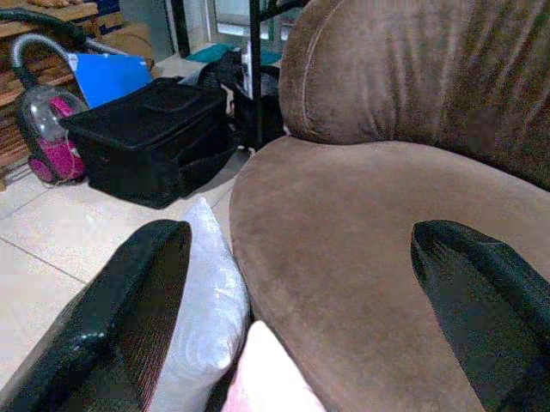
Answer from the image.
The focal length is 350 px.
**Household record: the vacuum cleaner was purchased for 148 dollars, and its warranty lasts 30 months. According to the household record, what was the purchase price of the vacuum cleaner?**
The vacuum cleaner was purchased for 148 dollars.

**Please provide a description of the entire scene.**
A large brown cushioned seat with a matching backrest occupies the right side of the view, with pale pillows beside it and two dark gripper fingers in the foreground. On the light tiled floor behind stand a black bag and a vacuum cleaner with a pink section, next to a wooden shelf or rack.

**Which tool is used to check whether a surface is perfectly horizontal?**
A spirit level

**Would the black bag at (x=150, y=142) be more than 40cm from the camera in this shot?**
yes

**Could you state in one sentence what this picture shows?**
The picture shows a brown cushioned seat beside pale pillows, with a black bag and a vacuum cleaner on a tiled floor in the background.

